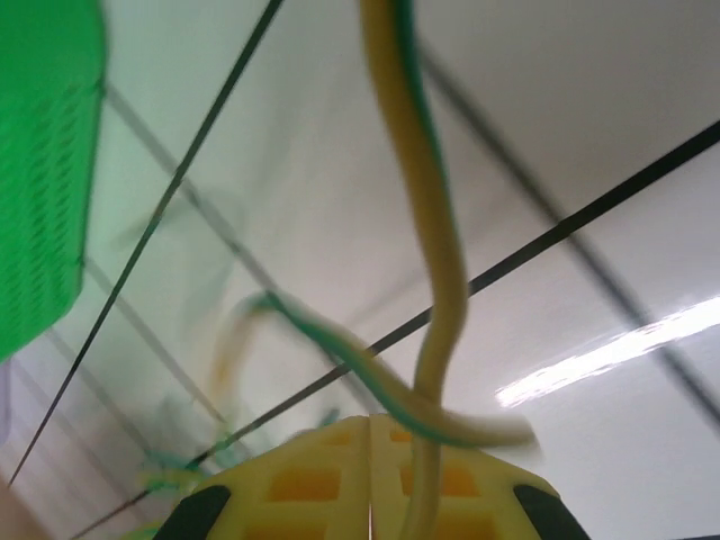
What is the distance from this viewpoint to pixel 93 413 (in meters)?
0.32

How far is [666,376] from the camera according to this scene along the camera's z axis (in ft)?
0.38

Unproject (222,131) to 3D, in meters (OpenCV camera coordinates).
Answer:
(-0.048, -0.050, 0.155)

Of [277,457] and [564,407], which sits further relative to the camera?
[564,407]

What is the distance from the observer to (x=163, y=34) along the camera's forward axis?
0.15 meters

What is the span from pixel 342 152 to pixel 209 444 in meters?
0.20

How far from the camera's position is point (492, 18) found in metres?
0.10

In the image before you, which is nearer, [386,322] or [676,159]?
[676,159]

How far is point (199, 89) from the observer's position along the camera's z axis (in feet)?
0.50

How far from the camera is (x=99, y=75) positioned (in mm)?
167

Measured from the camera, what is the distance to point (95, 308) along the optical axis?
25.4cm

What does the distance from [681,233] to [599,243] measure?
0.056ft

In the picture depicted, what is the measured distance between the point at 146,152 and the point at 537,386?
16.9 centimetres

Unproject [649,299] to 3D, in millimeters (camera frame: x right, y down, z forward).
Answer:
(72, 6, 110)

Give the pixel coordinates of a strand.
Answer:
(433, 225)

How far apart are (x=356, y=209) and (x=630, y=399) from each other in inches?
3.80

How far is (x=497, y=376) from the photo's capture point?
0.14 m

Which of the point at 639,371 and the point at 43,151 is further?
the point at 43,151
